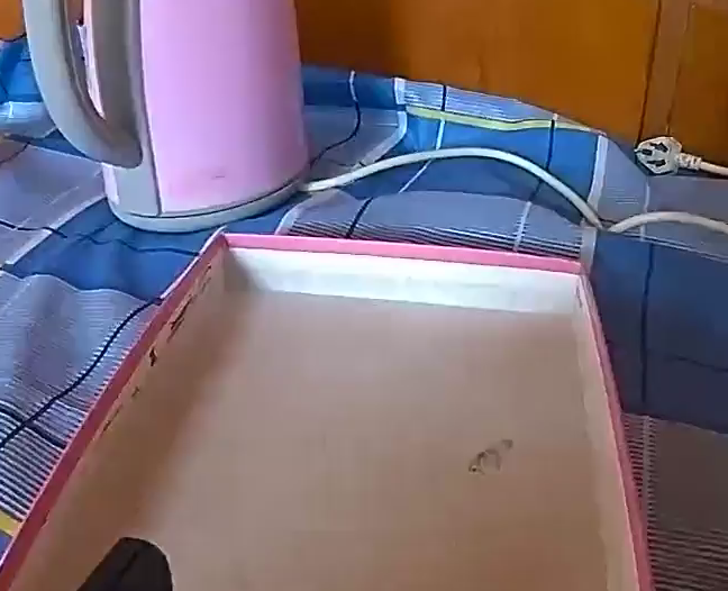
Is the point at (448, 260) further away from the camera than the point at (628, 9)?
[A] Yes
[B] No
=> B
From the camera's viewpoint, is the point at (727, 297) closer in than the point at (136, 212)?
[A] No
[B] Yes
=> B
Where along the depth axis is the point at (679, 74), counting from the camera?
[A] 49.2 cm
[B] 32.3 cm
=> A
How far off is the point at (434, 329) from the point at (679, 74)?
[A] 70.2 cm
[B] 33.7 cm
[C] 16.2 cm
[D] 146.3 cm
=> B
